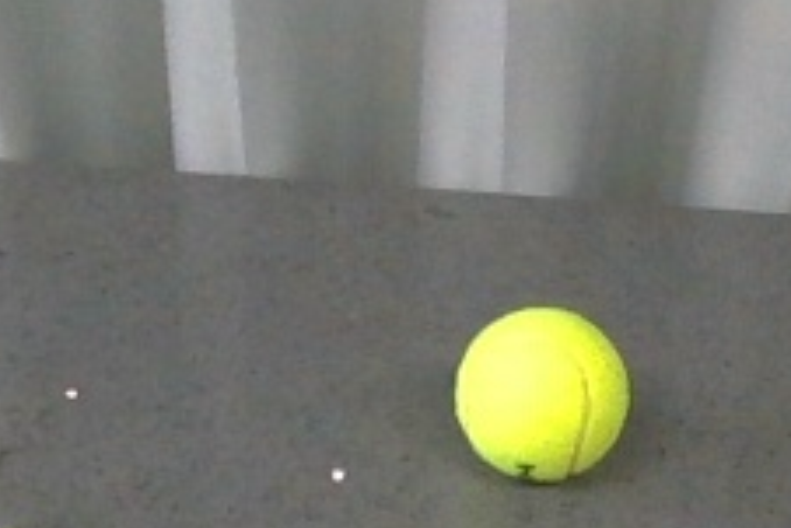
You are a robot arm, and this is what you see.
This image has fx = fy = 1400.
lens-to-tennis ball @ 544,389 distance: 52.1 cm.
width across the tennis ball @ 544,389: 6.5 cm.
